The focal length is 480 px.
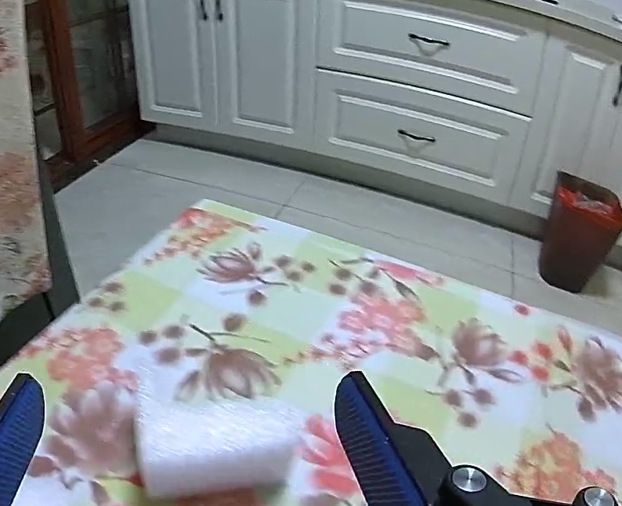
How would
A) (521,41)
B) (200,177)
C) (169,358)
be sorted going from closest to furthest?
1. (169,358)
2. (521,41)
3. (200,177)

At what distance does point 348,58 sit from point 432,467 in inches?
62.16

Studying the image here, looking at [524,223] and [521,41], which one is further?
[524,223]

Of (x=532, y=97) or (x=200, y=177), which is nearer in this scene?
(x=532, y=97)

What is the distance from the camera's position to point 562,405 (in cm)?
32.8

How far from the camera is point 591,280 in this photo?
58.99 inches

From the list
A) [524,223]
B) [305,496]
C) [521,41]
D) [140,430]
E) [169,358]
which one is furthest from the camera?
[524,223]

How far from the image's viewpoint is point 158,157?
6.144 feet

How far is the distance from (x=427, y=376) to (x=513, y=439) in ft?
0.269

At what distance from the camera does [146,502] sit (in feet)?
0.794

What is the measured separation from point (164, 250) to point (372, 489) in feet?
1.213

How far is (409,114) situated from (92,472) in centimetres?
149.7

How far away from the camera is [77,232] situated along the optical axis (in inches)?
56.87

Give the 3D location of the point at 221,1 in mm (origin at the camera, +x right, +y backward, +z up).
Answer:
(-272, -1521, 883)

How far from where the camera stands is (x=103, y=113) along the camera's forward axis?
1.942 meters

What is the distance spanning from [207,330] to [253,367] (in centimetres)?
4.9

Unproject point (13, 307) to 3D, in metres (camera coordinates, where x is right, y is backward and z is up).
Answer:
(-0.418, -0.590, -0.079)

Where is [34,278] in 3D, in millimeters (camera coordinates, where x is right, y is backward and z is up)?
(-398, -621, -38)

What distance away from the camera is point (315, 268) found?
429 millimetres

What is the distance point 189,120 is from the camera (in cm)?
186.1

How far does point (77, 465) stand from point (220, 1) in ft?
5.347

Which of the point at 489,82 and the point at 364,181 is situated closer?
the point at 489,82

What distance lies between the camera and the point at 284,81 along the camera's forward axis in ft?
5.348
